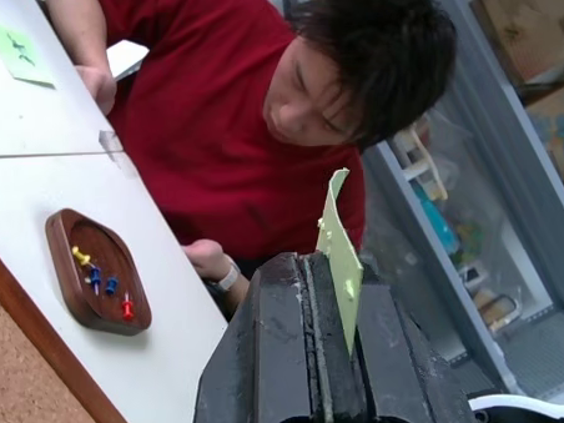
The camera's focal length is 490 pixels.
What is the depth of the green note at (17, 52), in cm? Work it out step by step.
Physical span ≈ 6.4 cm
Opposite edges: (0, 25), (36, 83)
Span in pixels = √((36 − 0)² + (83 − 25)²) = 68 px
Distance from the camera = focal length × physical span / span in pixels = 490 × 6.4 / 68 = 46.1 cm
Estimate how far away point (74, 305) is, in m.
0.319
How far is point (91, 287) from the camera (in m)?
0.335
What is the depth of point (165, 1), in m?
0.734
